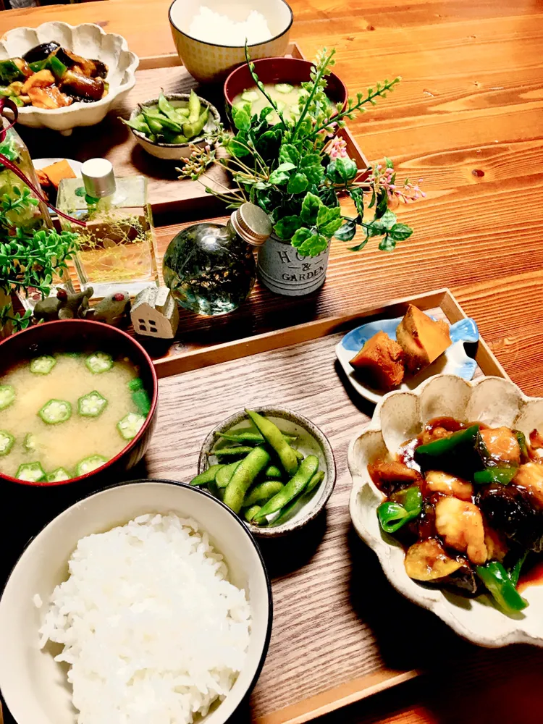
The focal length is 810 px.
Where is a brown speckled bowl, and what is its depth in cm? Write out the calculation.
Position in the image: (302, 444)
Endpoints: (236, 413), (324, 505)
Size in the image = sqrt((324 - 236)^2 + (505 - 413)^2) = 127 px
Real size ≈ 8.9 cm
Depth = focal length * real size / size in the image = 810 * 8.9 / 127 = 56.8 cm
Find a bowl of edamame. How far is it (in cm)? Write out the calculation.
Position in the image: (268, 468)
Endpoints: (205, 439), (329, 496)
Size in the image = sqrt((329 - 205)^2 + (496 - 439)^2) = 136 px
Real size ≈ 9.5 cm
Depth = focal length * real size / size in the image = 810 * 9.5 / 136 = 56.6 cm
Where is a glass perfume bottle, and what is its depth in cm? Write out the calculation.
Position in the image: (110, 229)
Endpoints: (91, 158), (132, 295)
Size in the image = sqrt((132 - 91)^2 + (295 - 158)^2) = 143 px
Real size ≈ 11.1 cm
Depth = focal length * real size / size in the image = 810 * 11.1 / 143 = 62.9 cm
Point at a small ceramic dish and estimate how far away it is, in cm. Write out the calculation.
Position in the image: (439, 366)
Endpoints: (337, 358), (478, 340)
Size in the image = sqrt((478 - 337)^2 + (358 - 340)^2) = 142 px
Real size ≈ 11.1 cm
Depth = focal length * real size / size in the image = 810 * 11.1 / 142 = 63.3 cm
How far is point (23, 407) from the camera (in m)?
0.553
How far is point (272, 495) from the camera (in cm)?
55.9
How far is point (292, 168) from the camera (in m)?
0.574
